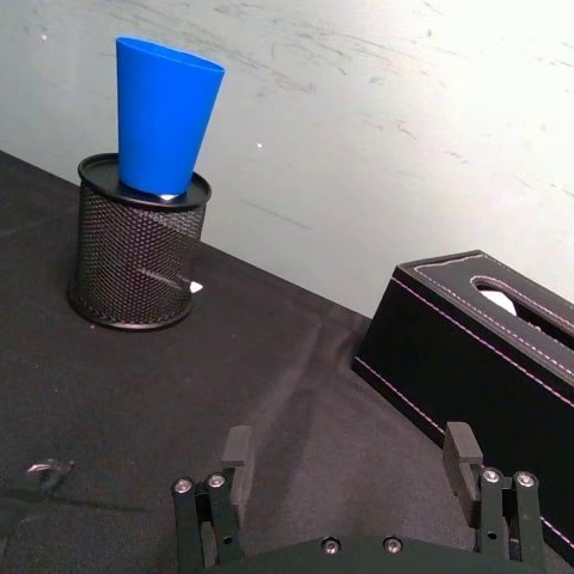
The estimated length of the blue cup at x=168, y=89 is 0.092 m.
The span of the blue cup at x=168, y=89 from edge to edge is 0.050 m.
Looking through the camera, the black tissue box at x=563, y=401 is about 0.262 m away.
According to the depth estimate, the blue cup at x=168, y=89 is 0.258 m from the camera.
